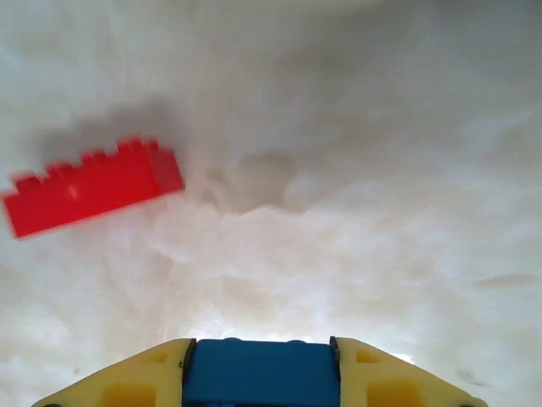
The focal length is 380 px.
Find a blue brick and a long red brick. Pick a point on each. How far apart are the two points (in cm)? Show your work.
Blue brick: at (262, 382), depth ≈ 6.9 cm
Long red brick: at (93, 185), depth ≈ 14.3 cm
Offset in the image plane ≈ 7.6 cm
Depth offset = 14.3 - 6.9 = 7.4 cm
Straight-line distance = sqrt(offset in the image plane^2 + depth offset^2) = sqrt(7.6^2 + 7.4^2) = 10.6 cm
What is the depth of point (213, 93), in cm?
16.3
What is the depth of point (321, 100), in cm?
15.7
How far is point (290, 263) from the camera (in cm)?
17.1
